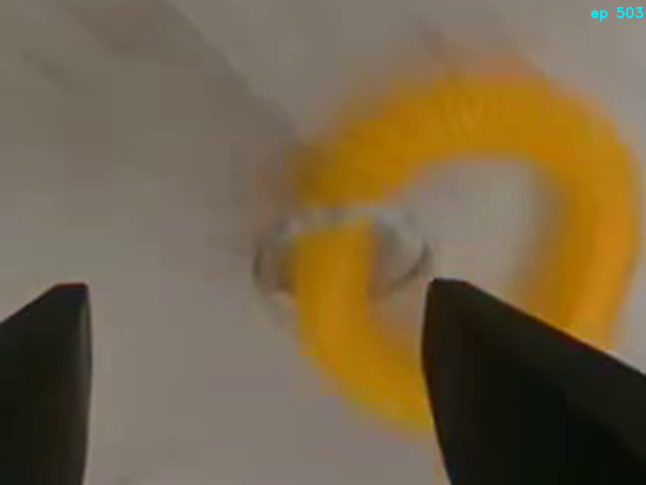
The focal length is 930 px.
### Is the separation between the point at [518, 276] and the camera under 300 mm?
Yes

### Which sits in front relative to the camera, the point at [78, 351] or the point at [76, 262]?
point at [78, 351]

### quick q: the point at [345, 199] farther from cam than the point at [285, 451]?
No

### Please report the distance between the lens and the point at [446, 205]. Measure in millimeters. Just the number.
141

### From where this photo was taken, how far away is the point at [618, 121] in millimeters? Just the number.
141

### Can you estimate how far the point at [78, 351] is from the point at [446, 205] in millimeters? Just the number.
67

